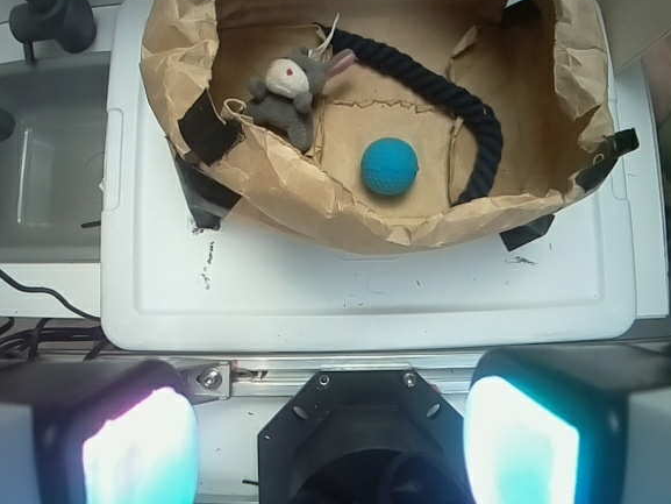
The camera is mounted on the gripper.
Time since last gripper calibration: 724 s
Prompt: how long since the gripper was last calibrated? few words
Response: 724 s

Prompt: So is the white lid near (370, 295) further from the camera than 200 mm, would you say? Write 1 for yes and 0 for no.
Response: 1

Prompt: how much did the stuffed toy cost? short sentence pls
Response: I can't tell its price from the photo.

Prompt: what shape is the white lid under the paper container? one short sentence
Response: It's a rectangle with rounded corners.

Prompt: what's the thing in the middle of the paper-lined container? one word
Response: Ball

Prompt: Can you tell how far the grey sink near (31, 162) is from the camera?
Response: ~364 mm

